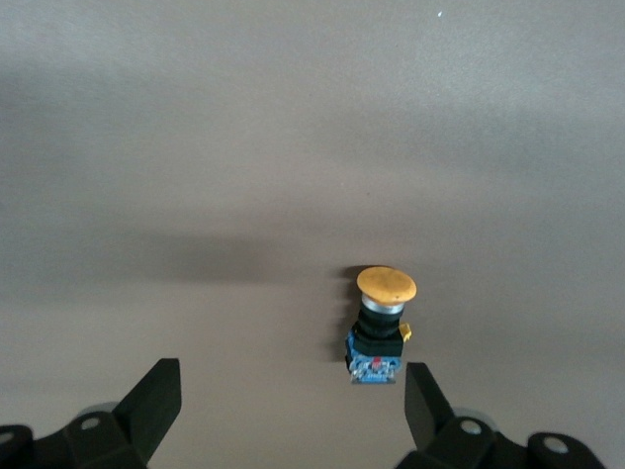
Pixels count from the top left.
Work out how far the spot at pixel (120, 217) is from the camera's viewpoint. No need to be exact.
24 cm, roughly.

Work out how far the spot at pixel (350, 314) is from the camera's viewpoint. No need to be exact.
28 cm, roughly.

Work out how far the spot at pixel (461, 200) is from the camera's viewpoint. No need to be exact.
25 cm, roughly.

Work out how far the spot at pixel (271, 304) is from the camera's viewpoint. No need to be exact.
27 cm, roughly.

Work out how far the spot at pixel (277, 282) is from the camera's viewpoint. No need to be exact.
26 cm, roughly.

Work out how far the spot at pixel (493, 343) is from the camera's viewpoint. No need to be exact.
30 cm, roughly.

